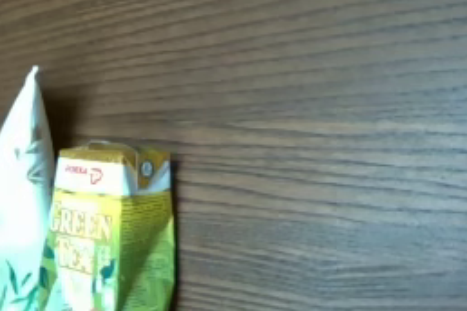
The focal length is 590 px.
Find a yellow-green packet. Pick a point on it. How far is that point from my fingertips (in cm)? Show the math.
Where the fingertips would meet: pixel (214, 299), depth ≈ 9.5 cm
Yellow-green packet: pixel (109, 246), depth ≈ 30.5 cm
Ahead = object depth - fingertip depth = 30.5 - 9.5 = 21.0 cm
Right of the fingertips ≈ -5.5 cm
Down from the fingertips ≈ 5.0 cm
Straight-line distance = sqrt(ahead^2 + right^2 + down^2) = sqrt(21.0^2 + (-5.5)^2 + 5.0^2) = 22.3 cm
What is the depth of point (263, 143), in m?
0.33
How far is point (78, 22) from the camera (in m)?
0.41
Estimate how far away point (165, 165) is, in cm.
33.4
